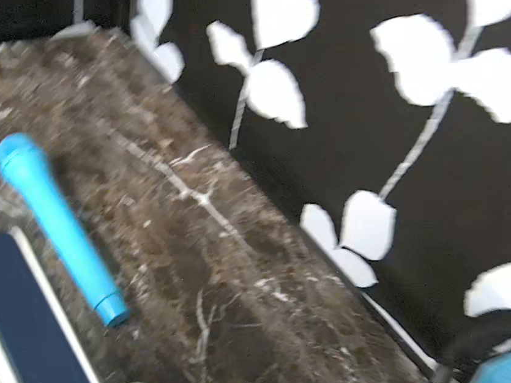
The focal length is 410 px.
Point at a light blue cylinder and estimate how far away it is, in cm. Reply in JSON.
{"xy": [59, 230], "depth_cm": 42.0}
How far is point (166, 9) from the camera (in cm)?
63.2
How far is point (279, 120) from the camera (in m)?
0.552
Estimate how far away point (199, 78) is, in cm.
64.0
